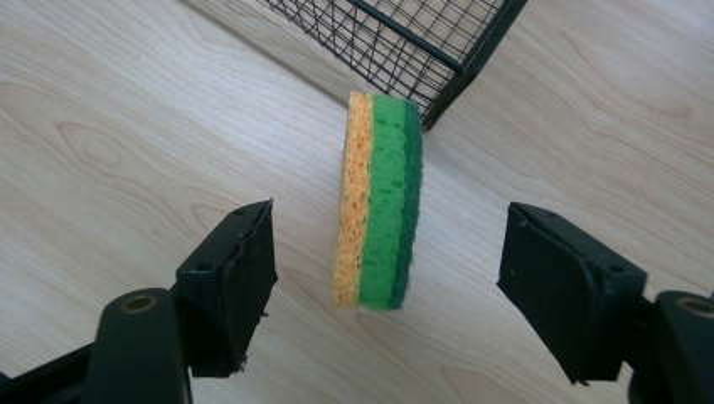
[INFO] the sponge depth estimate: 12.4 cm
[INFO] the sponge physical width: 2.5 cm
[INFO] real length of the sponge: 7.5 cm
